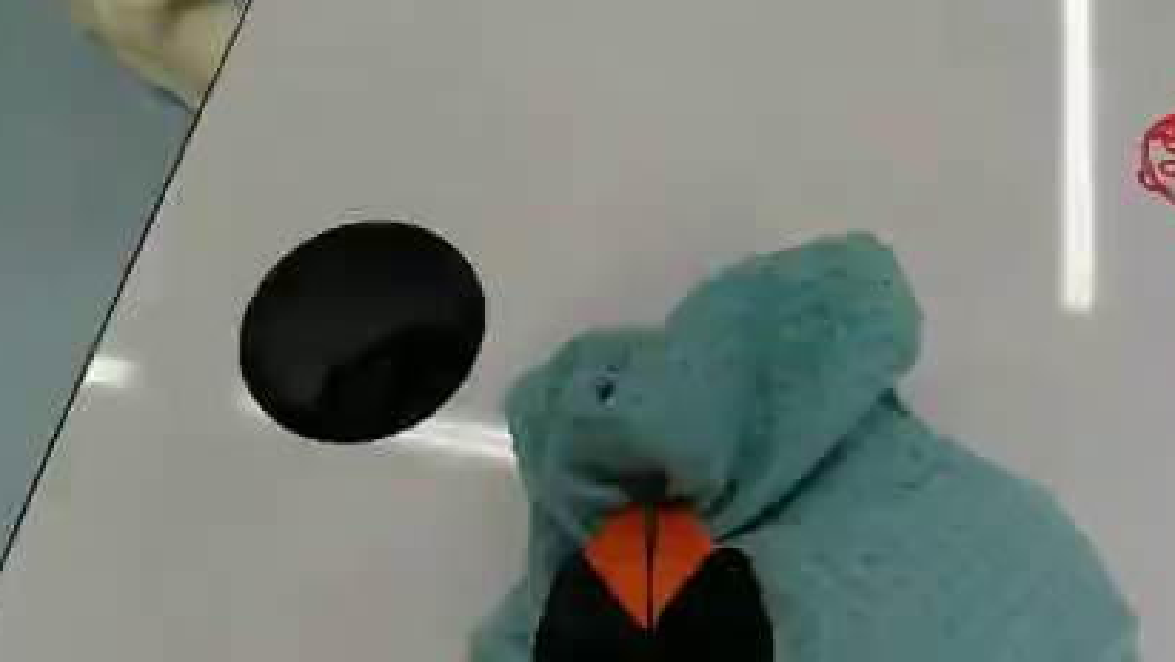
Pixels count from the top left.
Q: Give the black round inset's coordinates in the camera frame, in inches, with axes x right, y down, z forward.
A: (-4.0, -1.2, 9.8)
